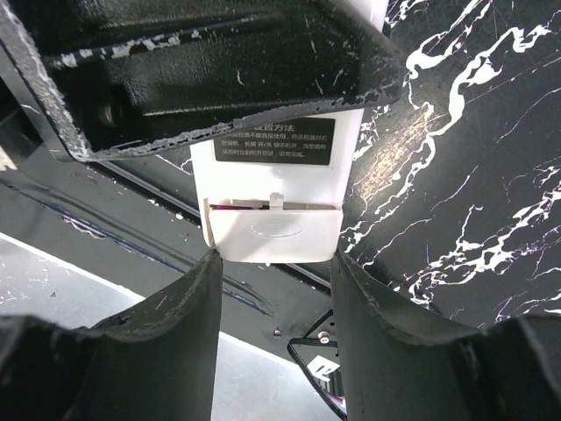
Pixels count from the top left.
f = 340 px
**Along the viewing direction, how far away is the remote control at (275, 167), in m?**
Somewhere near 0.112 metres.

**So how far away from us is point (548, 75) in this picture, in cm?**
The camera is 25.0 centimetres from point (548, 75).

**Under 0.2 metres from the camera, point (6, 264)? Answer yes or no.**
no

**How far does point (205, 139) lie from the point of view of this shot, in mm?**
83 millimetres, roughly.

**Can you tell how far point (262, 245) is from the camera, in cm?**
It's roughly 13.8 centimetres from the lens.

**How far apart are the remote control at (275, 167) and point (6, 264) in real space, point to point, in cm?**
They're about 38.8 centimetres apart.

